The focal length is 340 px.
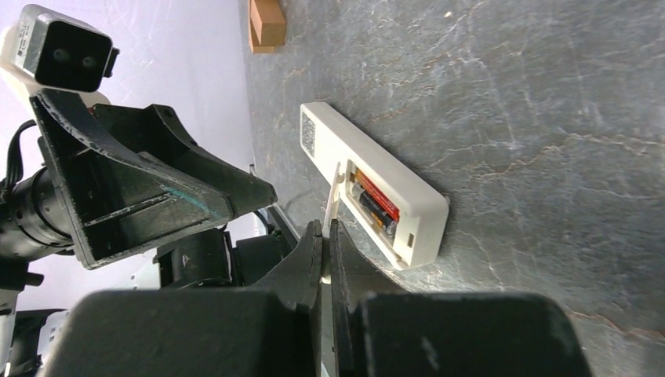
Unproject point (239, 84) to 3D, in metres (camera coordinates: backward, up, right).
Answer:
(-0.648, 0.200, -0.175)

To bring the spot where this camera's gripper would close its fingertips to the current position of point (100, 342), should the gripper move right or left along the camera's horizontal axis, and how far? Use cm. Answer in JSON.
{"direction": "left", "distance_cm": 2.0}

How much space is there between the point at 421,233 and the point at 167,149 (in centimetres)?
19.4

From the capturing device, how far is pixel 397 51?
16.1 centimetres

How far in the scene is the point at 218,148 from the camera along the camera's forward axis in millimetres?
672

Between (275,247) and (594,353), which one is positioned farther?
(275,247)

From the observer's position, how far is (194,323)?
1.25 inches

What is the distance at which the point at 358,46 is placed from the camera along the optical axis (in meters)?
0.20

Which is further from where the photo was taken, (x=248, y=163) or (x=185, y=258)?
(x=248, y=163)

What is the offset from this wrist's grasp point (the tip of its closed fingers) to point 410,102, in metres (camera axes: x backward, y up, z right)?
(-0.009, 0.058, 0.039)

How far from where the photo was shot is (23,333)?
0.41 meters

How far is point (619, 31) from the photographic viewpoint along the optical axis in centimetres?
7.9

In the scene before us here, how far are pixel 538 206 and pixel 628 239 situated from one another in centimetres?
2.5

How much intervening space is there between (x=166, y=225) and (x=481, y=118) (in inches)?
6.52

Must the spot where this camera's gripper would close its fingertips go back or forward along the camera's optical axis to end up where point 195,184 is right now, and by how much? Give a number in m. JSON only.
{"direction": "forward", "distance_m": 0.035}

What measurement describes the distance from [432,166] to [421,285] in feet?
0.21

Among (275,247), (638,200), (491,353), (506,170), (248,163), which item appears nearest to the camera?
(491,353)

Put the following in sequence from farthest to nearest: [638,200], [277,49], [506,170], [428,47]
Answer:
1. [277,49]
2. [428,47]
3. [506,170]
4. [638,200]

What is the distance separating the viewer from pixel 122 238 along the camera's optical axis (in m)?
0.19

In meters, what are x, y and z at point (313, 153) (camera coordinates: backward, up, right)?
(-0.237, 0.025, -0.012)

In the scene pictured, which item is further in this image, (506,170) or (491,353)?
(506,170)

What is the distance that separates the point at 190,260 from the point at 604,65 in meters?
0.38

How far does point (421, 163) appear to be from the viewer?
15.8 centimetres

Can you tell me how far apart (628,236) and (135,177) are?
0.695 ft

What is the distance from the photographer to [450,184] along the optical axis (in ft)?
0.46

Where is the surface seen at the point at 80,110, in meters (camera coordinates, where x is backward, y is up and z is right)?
(-0.189, 0.044, -0.141)

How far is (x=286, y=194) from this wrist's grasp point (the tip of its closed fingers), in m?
0.29
